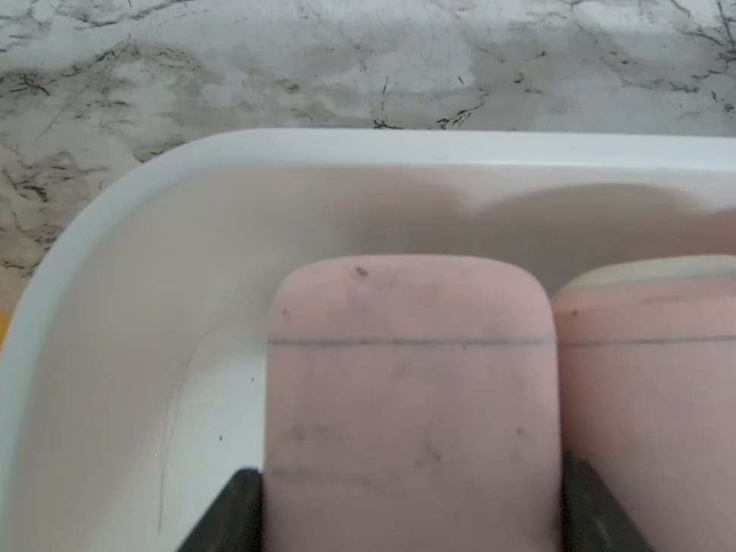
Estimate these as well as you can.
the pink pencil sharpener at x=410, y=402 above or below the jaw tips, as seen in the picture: above
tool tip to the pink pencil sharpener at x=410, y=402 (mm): 21
